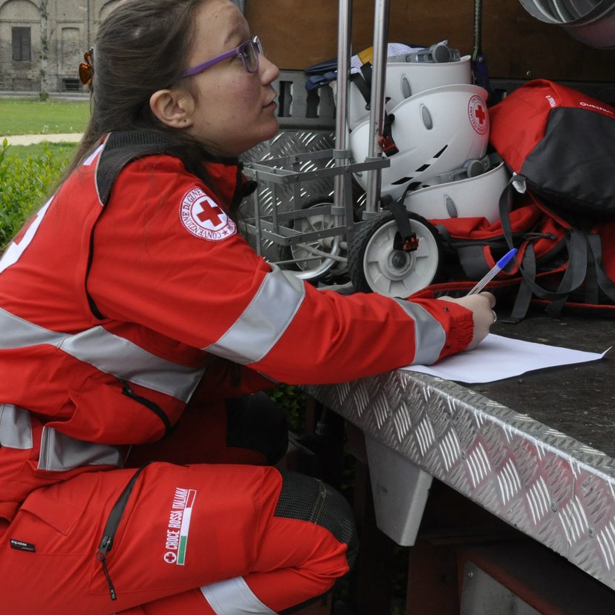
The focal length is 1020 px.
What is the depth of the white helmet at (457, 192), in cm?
266.0
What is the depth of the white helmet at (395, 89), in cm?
285.9
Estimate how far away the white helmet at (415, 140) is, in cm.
272.1
